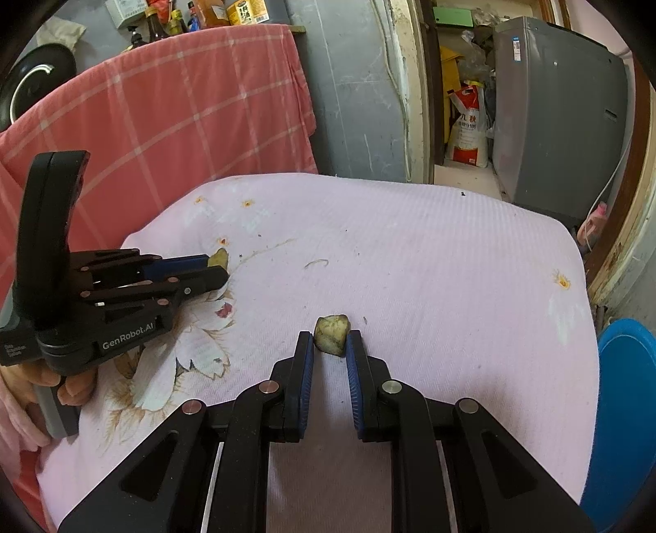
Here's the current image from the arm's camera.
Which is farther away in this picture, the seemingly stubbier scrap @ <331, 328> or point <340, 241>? point <340, 241>
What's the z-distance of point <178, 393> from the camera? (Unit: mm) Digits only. 98
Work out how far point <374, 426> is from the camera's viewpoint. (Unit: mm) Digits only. 62
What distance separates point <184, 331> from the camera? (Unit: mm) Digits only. 132
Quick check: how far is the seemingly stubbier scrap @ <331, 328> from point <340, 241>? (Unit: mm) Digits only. 72
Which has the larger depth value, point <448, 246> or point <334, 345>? point <448, 246>
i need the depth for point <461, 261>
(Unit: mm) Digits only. 132
